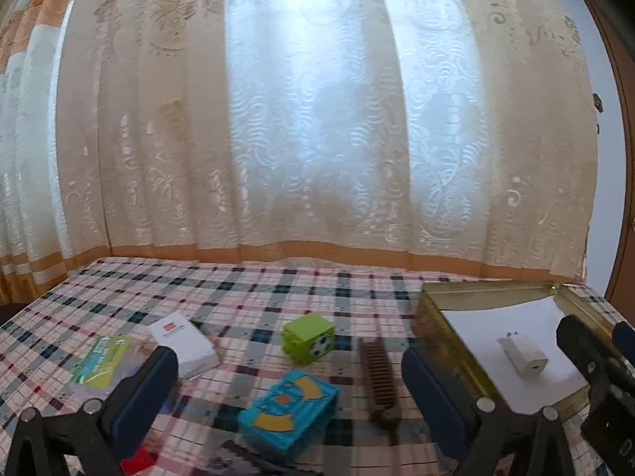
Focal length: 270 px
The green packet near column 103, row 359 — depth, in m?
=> That's 0.193 metres.
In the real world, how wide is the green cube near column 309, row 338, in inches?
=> 2.1 inches
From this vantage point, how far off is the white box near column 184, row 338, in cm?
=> Depth: 23.2 centimetres.
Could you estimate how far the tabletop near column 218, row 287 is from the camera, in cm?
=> I'd say 38.3 centimetres.
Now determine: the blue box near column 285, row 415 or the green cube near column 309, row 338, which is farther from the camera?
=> The green cube is further.
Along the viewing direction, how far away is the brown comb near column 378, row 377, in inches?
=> Maybe 7.9 inches.
